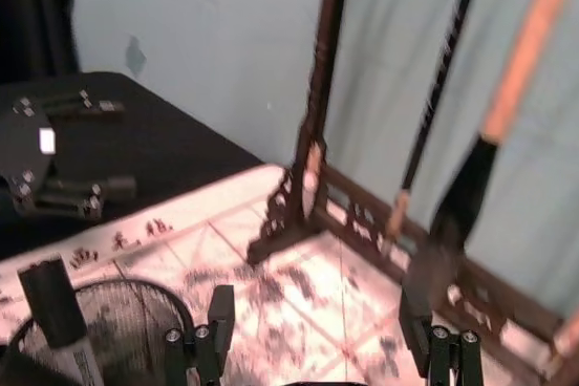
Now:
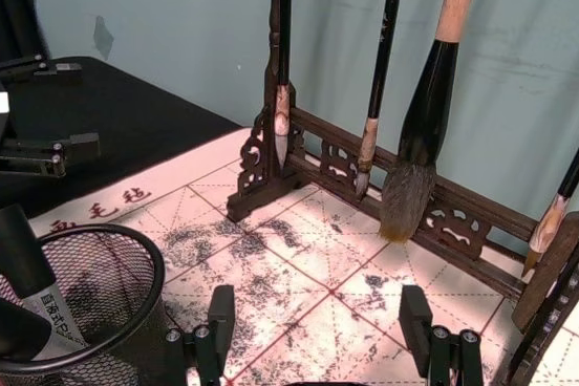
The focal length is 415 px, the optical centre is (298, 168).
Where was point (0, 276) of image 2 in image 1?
[35, 326]
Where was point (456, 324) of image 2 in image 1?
out of view
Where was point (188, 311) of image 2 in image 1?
hidden
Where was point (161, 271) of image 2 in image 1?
hidden
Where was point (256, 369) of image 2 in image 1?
out of view
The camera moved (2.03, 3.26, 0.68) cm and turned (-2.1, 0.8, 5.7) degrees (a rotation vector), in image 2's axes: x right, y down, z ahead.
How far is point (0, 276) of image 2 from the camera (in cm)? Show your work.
Same point in image 1: (35, 326)
Lens distortion: small
Corrected for the turn = (35, 326) rotated by (2.1, -0.8, -5.7) degrees = (47, 335)
Parallax in y = 335 - 276 = 59 px
Pixels from centre = 335 - 168 = 167 px
Depth = (focal length × move down - pixels from centre × move ahead) / parallax = (415 × 3.26 - 167 × 0.68) / 59 = (1352.9 - 113.56) / 59 = 1239.34 / 59 = 21.0 cm
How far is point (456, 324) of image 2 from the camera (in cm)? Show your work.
Same point in image 1: out of view, so can't triangulate
Depth by eye ≈ 29.8 cm
